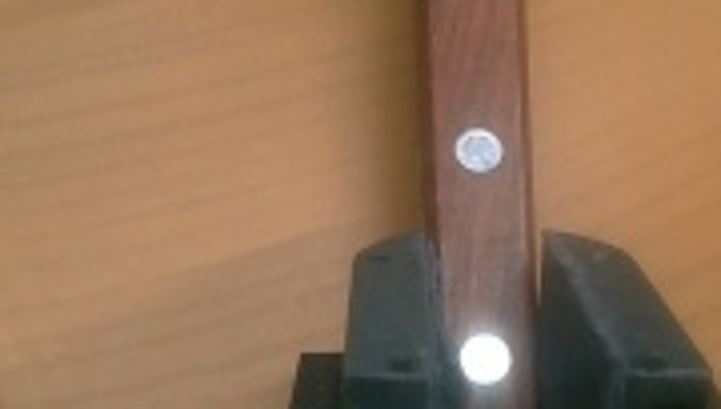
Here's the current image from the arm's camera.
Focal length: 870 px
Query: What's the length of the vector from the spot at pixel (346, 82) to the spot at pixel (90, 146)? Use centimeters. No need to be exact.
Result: Approximately 4 centimeters.
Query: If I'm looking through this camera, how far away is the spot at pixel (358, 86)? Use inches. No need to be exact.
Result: Looks like 5 inches.
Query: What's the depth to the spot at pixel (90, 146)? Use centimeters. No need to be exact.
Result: Maybe 12 centimeters.
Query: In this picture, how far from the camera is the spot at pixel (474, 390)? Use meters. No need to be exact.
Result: It's 0.10 meters away.
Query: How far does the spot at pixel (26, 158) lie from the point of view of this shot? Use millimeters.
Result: About 122 millimeters.
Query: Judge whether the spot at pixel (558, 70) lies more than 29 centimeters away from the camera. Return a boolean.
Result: false
